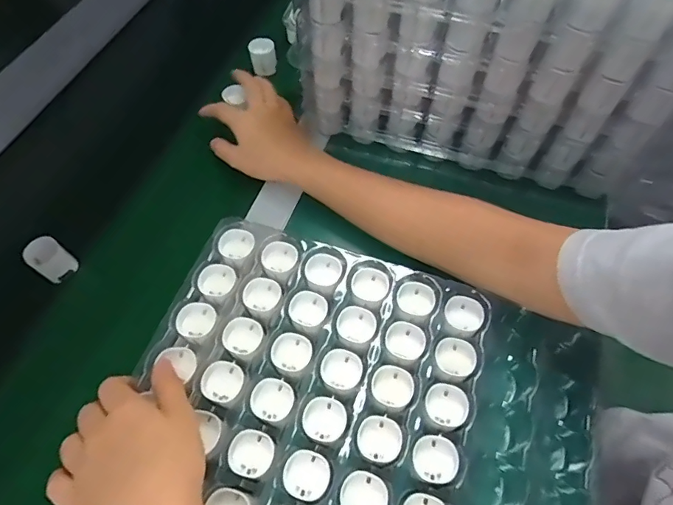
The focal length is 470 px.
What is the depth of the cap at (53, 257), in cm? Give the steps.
Endpoints: (29, 241), (67, 277)
Actual size: about 4.7 cm
Size in the image = sqrt((67 - 29)^2 + (277 - 241)^2) = 52 px
Depth = focal length * actual size / size in the image = 470 * 4.7 / 52 = 42.5 cm
